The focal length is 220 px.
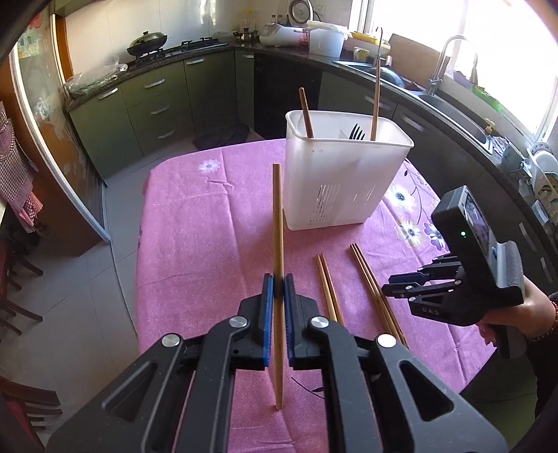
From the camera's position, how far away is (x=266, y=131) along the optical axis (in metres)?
1.477

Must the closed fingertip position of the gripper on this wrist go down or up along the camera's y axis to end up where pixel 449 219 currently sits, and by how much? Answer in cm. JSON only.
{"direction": "up", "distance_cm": 4.2}

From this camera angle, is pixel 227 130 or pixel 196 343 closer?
pixel 196 343

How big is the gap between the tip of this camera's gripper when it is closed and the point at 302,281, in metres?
0.146

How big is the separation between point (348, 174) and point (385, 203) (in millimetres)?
179

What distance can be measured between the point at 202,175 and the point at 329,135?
9.57 inches

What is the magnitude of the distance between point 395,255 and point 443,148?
56.8 centimetres

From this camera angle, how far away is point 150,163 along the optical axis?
1473 millimetres

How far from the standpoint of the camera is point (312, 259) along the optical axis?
0.285 meters

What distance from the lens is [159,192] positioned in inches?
13.59

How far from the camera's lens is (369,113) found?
73.6 centimetres

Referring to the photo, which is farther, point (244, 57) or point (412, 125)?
point (244, 57)

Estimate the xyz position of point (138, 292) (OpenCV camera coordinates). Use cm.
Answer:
(-18.8, 8.8, 24.0)

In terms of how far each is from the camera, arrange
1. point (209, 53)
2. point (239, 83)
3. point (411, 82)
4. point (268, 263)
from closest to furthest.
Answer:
point (268, 263) → point (411, 82) → point (209, 53) → point (239, 83)

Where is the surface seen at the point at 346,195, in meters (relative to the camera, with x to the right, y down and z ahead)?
(0.086, -0.041, 0.255)

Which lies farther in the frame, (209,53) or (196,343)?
(209,53)

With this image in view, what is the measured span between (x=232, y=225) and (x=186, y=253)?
0.261ft

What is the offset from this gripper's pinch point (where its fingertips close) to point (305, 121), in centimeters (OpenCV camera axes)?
(2.4, -12.4, 3.3)

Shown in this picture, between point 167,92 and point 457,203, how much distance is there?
1656 millimetres

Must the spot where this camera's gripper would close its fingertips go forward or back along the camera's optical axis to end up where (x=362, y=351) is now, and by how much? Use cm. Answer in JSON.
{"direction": "back", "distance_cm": 6.6}

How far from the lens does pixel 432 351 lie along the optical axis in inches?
8.08

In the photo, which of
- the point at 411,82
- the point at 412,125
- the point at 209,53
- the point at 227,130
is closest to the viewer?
the point at 412,125

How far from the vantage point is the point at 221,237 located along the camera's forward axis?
0.300 meters

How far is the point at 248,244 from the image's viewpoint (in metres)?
0.295

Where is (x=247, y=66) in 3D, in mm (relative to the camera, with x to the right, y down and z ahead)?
(-206, -1135, 1178)

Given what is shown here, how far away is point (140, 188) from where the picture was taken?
131.9cm

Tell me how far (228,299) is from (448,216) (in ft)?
0.810
